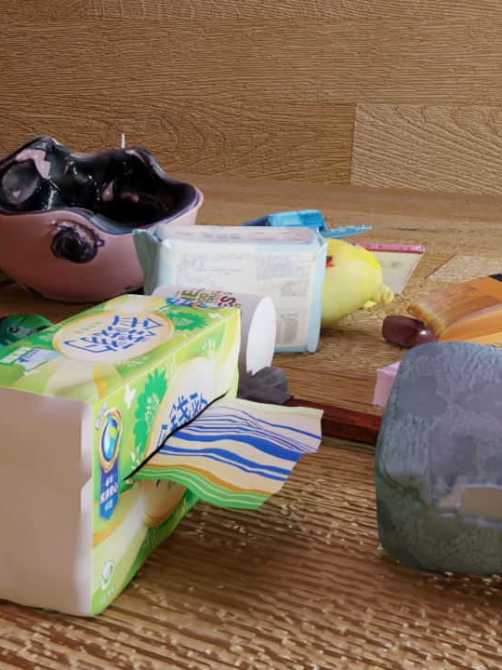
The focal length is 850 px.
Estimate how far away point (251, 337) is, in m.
0.664
